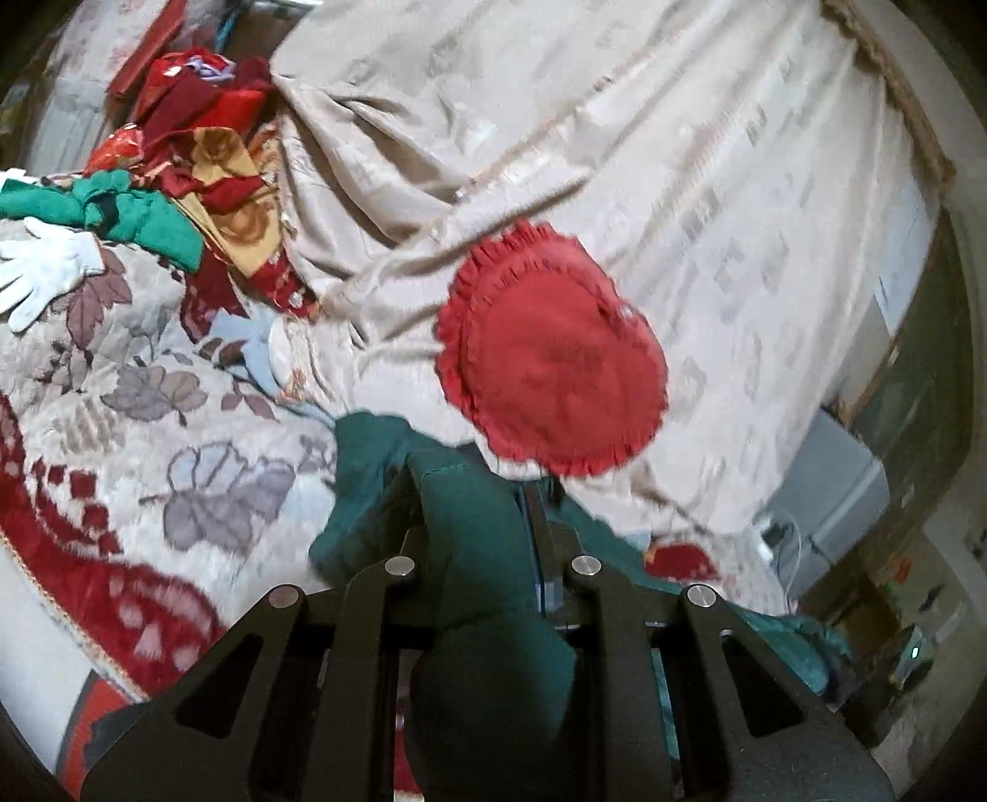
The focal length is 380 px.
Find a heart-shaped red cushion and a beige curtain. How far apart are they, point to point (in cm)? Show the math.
Heart-shaped red cushion: at (551, 355), depth ≈ 56.7 cm
Beige curtain: at (709, 154), depth ≈ 60.5 cm
Offset in the image plane ≈ 62.5 cm
Depth offset = 60.5 − 56.7 = 3.8 cm
Total distance = √(offset in the image plane² + depth offset²) = √(62.5² + 3.8²) = 62.6 cm
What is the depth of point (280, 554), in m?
0.261
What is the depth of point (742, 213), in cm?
69.5
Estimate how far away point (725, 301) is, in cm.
77.3
